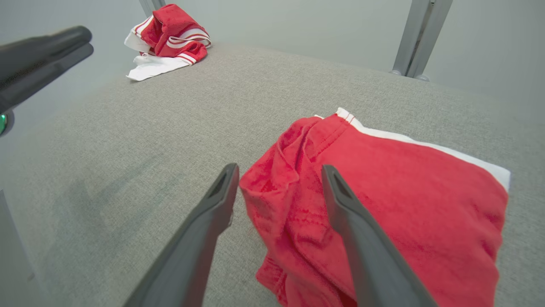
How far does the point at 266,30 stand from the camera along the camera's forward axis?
72.5cm

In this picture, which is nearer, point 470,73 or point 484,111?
point 484,111

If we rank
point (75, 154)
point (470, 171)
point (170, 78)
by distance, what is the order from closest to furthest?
1. point (470, 171)
2. point (75, 154)
3. point (170, 78)

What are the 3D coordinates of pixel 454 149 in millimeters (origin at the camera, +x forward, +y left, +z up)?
(203, -181, 4)

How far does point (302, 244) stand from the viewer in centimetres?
11.3

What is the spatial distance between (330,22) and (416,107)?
46.1 cm

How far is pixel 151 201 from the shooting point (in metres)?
0.210

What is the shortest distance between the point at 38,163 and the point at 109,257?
0.759 feet

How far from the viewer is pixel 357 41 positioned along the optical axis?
1.913 ft

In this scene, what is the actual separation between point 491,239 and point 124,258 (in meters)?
0.269

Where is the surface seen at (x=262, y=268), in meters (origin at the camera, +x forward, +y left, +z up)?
(0.140, 0.006, -0.077)

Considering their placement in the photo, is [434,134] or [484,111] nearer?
[434,134]

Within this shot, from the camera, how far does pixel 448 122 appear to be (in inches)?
9.11

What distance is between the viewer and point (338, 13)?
56.2cm

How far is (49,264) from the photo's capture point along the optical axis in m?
0.194

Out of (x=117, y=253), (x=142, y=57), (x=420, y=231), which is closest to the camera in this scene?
(x=420, y=231)

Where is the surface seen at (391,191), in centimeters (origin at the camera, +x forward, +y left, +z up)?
(12.8, -7.3, -2.4)

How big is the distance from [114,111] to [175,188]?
0.219m

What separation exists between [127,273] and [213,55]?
1.318 ft

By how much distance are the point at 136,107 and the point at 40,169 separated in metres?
0.153

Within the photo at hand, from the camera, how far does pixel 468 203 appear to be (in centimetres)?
12.1

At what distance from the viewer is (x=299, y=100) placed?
0.282 meters

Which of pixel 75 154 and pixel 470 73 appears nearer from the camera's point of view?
pixel 75 154
